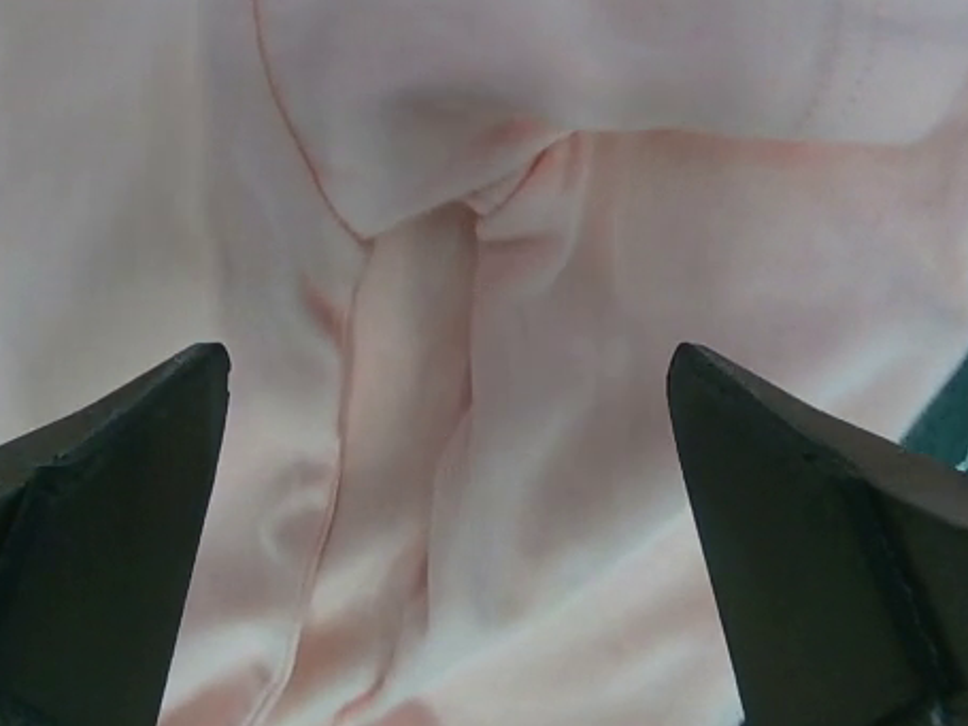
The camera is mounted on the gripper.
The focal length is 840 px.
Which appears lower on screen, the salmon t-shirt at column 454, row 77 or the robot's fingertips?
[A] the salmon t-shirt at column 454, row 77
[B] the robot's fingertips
B
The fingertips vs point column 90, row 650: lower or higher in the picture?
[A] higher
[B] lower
A
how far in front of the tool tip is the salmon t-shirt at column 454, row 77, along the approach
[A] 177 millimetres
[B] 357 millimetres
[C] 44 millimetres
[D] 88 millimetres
C
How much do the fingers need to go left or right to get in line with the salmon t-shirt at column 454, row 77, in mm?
Right 2 millimetres.
